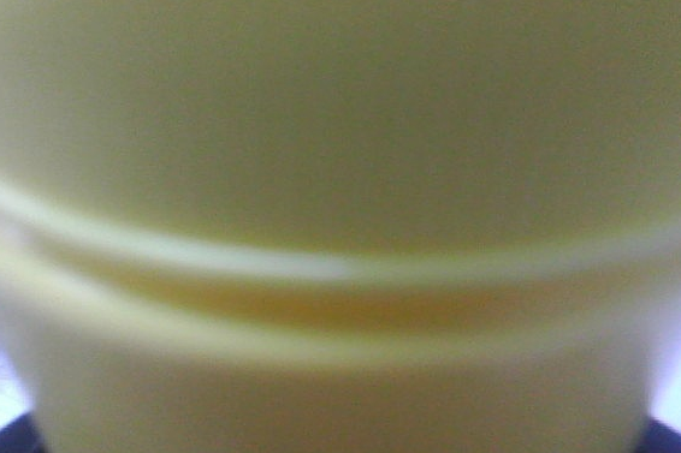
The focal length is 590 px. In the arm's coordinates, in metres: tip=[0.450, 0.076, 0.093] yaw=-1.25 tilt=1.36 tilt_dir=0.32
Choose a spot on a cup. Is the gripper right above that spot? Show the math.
Cup: pixel (327, 224)
Going straight down, the gripper lands at: (323, 411)
Error right in the image ≈ 0.004 m
Error up in the image ≈ 0.121 m
Image right, in the arm's axes = (cos(yaw), sin(yaw)) = (cos(-1.25), sin(-1.25)) = (0.315, -0.949)
Image up, in the arm's axes = (-sin(yaw), cos(yaw)) = (0.949, 0.315)
Move = error right * image right + error up * image up = 0.004 * (0.315, -0.949) + 0.121 * (0.949, 0.315) = (0.116, 0.034) m
Target = tip + move = (0.450, 0.076) + (0.116, 0.034) = (0.566, 0.110) m
Length of the move = sqrt(0.116^2 + 0.034^2) = 0.121 m
Lined up (within 0.02 m)? 0.121 >= 0.02, so no
